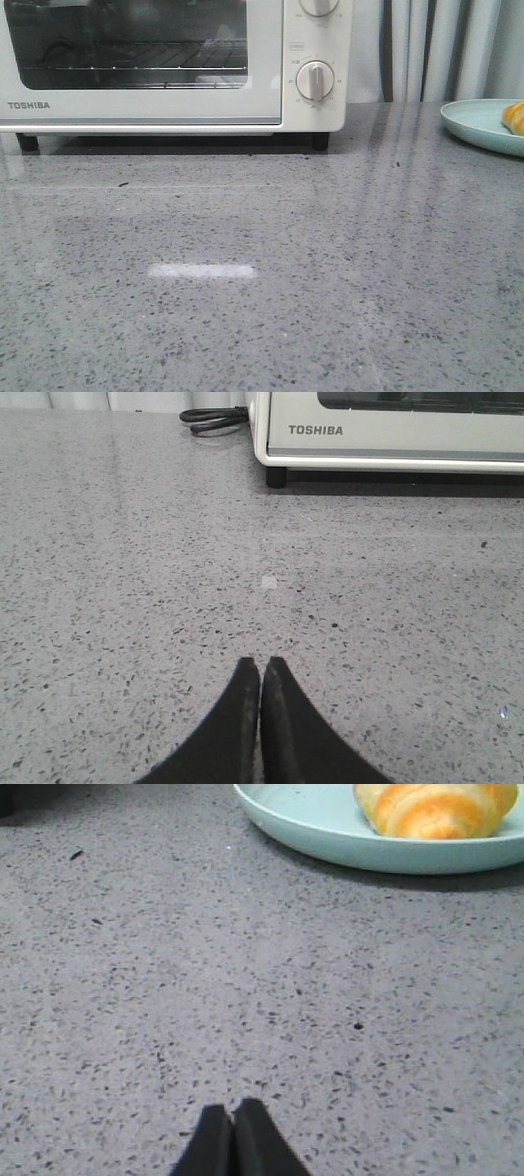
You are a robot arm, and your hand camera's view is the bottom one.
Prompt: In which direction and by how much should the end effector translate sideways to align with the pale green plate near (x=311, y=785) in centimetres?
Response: right: 5.6

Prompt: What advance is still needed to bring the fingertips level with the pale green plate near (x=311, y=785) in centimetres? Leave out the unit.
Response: 31.2

